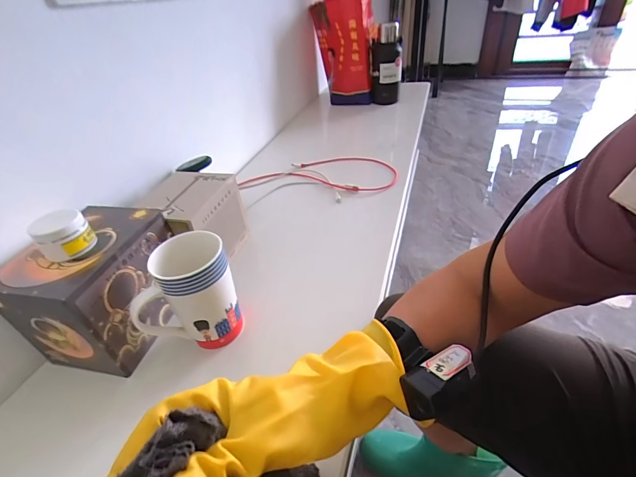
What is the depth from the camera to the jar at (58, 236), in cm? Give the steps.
Edges: (39, 250), (86, 220)
Physical size across the view ≈ 6.7 cm
Apparent size = sqrt((86 - 39)^2 + (250 - 220)^2) = 56 px
Focal length ≈ 340 px
Depth = focal length * physical size / apparent size = 340 * 6.7 / 56 = 40.7 cm
